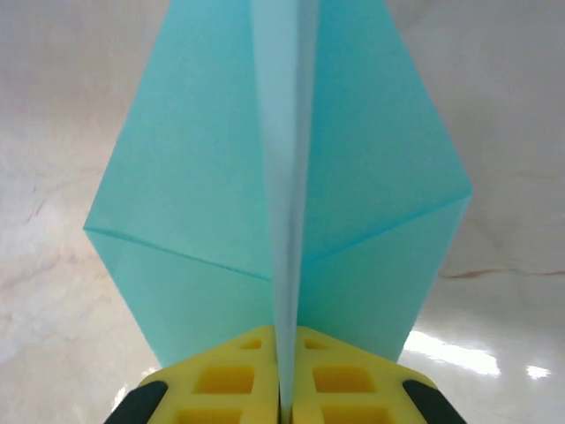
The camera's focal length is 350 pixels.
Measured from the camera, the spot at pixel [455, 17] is 0.093 meters away.
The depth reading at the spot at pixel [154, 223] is 0.087 meters.
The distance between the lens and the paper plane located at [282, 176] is 0.090 meters.
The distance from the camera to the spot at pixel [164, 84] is 0.087 meters.
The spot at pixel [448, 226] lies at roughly 0.096 meters from the camera.
